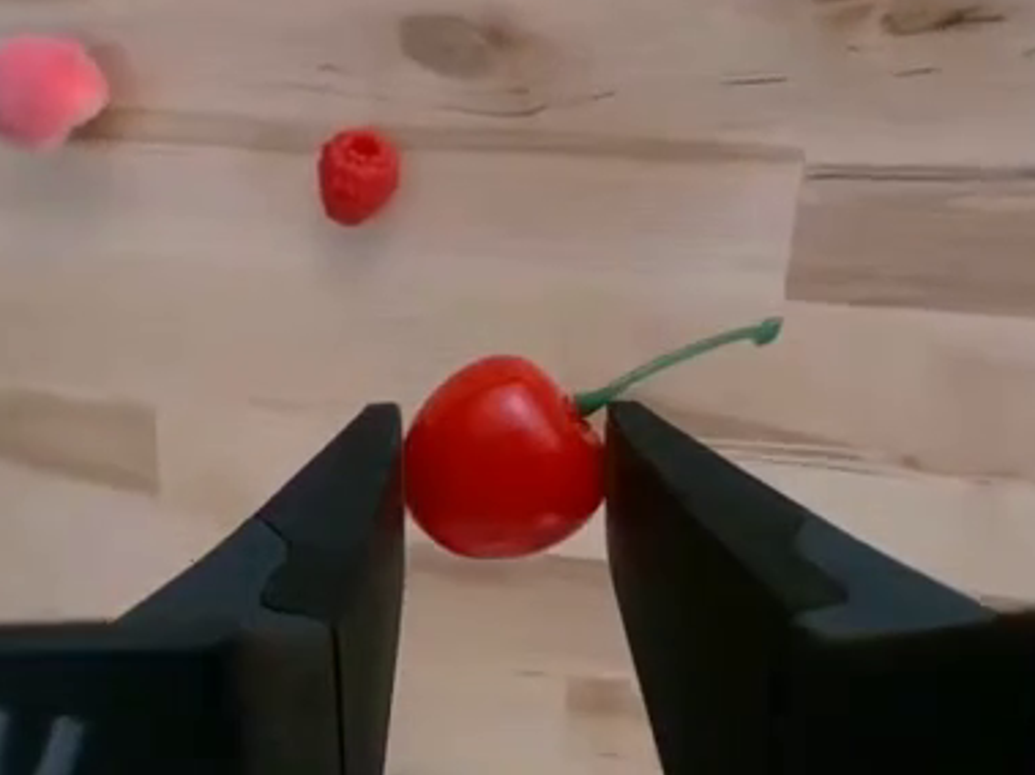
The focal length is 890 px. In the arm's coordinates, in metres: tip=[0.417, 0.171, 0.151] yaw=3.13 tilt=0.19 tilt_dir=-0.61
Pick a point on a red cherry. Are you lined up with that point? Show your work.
Red cherry: pixel (501, 457)
Spot straight below the gripper: (516, 443)
Gap right in the image ≈ -0.001 m
Gap up in the image ≈ 0.006 m
Image right, in the arm's axes = (cos(yaw), sin(yaw)) = (cos(3.13), sin(3.13)) = (-1.000, 0.012)
Image up, in the arm's axes = (-sin(yaw), cos(yaw)) = (-0.012, -1.000)
Move = gap right × image right + gap up × image up = -0.001 × (-1.000, 0.012) + 0.006 × (-0.012, -1.000) = (0.001, -0.006) m
Target = tip + move = (0.417, 0.171) + (0.001, -0.006) = (0.418, 0.165) m
Length of the move = √(0.001² + (-0.006)²) = 0.006 m
Lined up (within 0.02 m)? 0.006 < 0.02, so yes
